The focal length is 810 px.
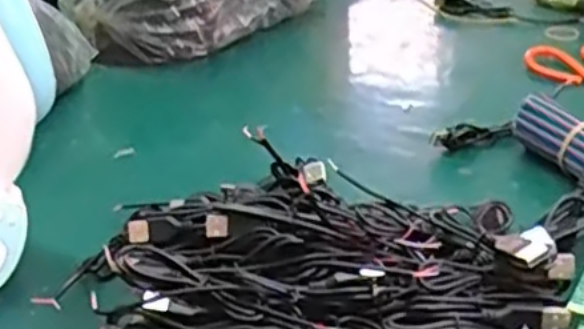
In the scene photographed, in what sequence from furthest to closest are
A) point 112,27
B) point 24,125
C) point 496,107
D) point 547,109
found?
point 112,27 → point 496,107 → point 547,109 → point 24,125

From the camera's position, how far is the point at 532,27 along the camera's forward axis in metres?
0.800

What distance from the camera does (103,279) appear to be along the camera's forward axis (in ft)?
1.563

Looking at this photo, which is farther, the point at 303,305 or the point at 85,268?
the point at 85,268

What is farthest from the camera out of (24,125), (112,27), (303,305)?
(112,27)

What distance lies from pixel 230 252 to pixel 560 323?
165mm

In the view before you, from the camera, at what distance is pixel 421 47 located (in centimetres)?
76.1

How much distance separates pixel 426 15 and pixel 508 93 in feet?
0.610

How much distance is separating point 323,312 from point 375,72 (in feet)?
1.155

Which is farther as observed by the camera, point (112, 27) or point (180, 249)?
point (112, 27)

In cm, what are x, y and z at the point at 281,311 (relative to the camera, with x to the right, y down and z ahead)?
(-0.5, 7.3, 40.1)

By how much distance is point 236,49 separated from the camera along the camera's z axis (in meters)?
0.793

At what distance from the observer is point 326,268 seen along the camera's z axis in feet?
1.344

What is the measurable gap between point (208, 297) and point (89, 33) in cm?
45.0

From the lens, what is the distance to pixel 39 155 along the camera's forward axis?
62.7 cm

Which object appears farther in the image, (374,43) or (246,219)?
(374,43)

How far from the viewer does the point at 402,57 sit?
2.426 feet

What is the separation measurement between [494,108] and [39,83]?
377 mm

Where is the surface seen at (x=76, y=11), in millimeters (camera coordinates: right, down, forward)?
(-203, -144, 761)

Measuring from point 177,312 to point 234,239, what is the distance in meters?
0.049

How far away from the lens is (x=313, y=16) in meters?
0.873

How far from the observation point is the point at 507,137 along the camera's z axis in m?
0.598

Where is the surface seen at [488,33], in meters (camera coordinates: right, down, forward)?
(0.186, -0.123, 0.779)
